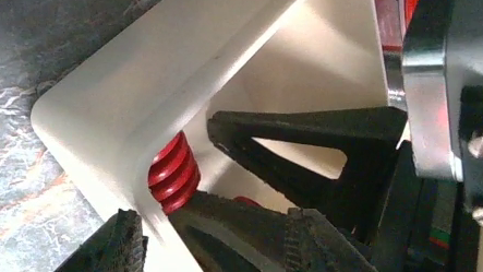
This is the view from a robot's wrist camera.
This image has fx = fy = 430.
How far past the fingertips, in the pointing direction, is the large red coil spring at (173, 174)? around 4.3 cm
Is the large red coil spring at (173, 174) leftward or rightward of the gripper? left
